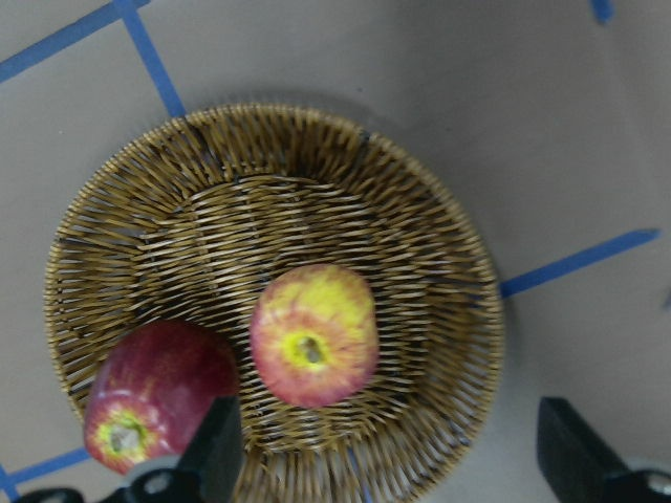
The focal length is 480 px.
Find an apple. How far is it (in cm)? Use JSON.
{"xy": [312, 329], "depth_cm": 22.3}
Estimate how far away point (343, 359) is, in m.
0.227
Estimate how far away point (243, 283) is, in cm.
28.0
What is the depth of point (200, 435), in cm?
12.4
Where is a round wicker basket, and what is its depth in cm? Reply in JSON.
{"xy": [232, 196], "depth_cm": 26.9}
